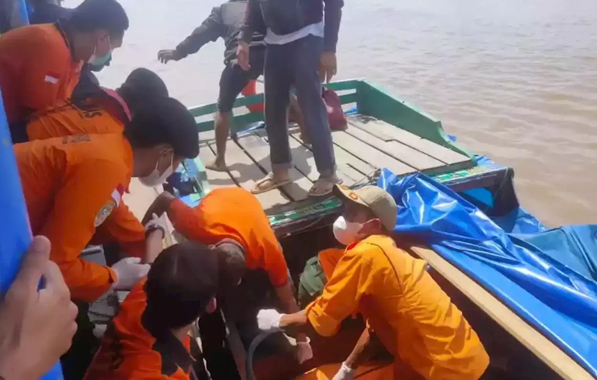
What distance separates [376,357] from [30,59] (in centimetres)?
215

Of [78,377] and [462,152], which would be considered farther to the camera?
[462,152]

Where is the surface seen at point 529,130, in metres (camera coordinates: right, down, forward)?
(3.24, -0.84, 7.44)

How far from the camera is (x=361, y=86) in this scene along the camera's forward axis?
5.44 metres

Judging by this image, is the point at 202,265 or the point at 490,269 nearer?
the point at 202,265

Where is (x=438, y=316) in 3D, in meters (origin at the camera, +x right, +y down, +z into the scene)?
(0.55, 0.49, 2.07)

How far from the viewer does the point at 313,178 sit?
3773 millimetres

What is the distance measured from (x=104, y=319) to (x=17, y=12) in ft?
6.34

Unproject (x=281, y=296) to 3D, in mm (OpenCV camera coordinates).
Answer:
(-84, 524, 2601)

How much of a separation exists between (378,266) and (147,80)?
5.08 ft

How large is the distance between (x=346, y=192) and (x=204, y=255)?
2.67 feet

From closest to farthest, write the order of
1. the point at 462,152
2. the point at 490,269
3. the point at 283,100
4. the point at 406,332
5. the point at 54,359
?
the point at 54,359 → the point at 406,332 → the point at 490,269 → the point at 283,100 → the point at 462,152

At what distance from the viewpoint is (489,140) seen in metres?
7.19

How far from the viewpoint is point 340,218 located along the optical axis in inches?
99.0

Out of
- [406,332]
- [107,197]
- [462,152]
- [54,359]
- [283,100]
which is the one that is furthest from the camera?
[462,152]

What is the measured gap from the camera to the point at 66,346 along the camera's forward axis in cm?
88

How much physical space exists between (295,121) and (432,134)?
133 centimetres

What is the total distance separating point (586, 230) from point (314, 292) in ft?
5.82

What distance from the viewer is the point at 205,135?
5.24 m

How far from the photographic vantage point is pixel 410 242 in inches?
117

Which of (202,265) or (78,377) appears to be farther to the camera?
(78,377)

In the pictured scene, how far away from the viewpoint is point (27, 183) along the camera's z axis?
175cm

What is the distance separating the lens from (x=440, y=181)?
145 inches
